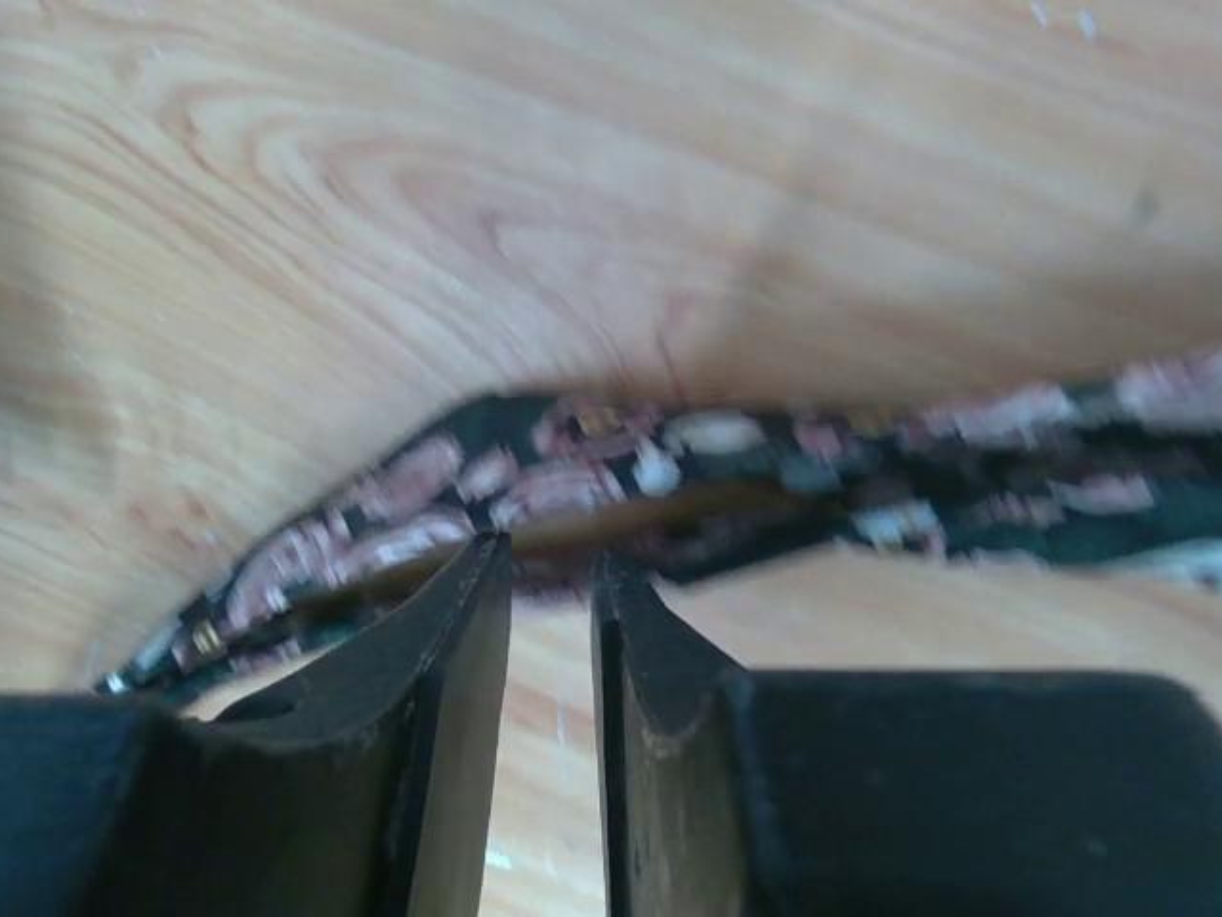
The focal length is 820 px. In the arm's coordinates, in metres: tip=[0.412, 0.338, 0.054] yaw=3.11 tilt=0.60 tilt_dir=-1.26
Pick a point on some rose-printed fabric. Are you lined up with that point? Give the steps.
Rose-printed fabric: pixel (1198, 469)
Where the gripper would land if lowered vertically: (577, 506)
Error right in the image ≈ 0.111 m
Error up in the image ≈ 0.017 m
Image right, in the arm's axes = (cos(yaw), sin(yaw)) = (cos(3.11), sin(3.11)) = (-1.000, 0.032)
Image up, in the arm's axes = (-sin(yaw), cos(yaw)) = (-0.032, -1.000)
Move = error right × image right + error up × image up = 0.111 × (-1.000, 0.032) + 0.017 × (-0.032, -1.000) = (-0.112, -0.013) m
Target = tip + move = (0.412, 0.338) + (-0.112, -0.013) = (0.300, 0.325) m
Length of the move = √((-0.112)² + (-0.013)²) = 0.113 m
Lined up (within 0.02 m)? 0.113 ≥ 0.02, so no
